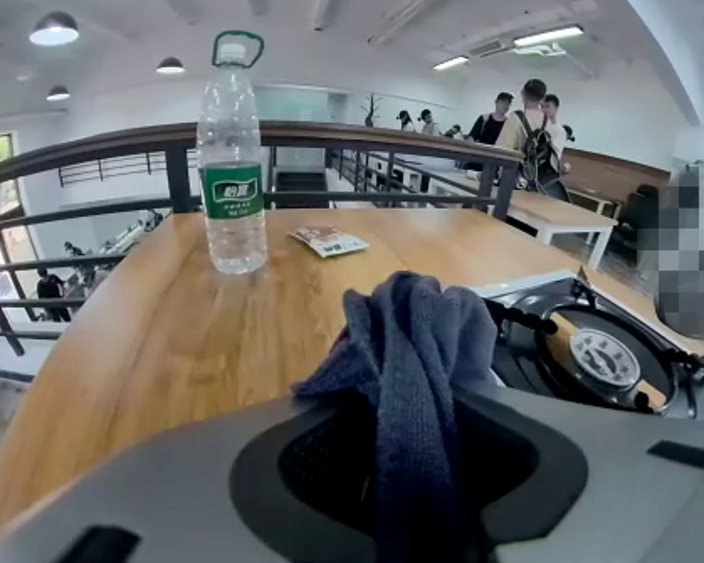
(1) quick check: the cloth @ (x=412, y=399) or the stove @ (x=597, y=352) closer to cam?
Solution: the cloth
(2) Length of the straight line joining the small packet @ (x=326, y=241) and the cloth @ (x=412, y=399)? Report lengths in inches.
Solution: 15.7 in
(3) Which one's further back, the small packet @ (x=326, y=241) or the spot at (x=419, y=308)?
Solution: the small packet @ (x=326, y=241)
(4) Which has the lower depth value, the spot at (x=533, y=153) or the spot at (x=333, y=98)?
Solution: the spot at (x=533, y=153)
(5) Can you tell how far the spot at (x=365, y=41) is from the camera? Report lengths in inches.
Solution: 153.1 in
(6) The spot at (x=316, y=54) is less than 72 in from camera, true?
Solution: no
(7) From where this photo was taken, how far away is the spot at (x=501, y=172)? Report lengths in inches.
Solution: 35.9 in
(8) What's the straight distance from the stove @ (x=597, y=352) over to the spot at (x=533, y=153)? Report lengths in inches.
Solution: 76.2 in
